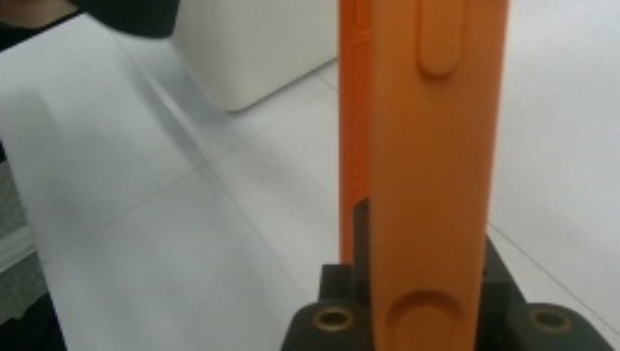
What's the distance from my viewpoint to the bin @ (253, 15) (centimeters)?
Depth: 30.0 cm.
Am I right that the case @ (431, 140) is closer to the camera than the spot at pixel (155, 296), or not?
yes
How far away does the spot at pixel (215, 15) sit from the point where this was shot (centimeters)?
29.0 cm.
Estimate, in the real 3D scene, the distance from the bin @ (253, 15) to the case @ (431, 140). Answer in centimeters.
Looks like 26.1 cm.
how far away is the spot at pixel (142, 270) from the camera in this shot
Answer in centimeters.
Estimated at 28.2 cm.
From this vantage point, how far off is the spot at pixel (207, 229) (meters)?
Around 0.288 m.
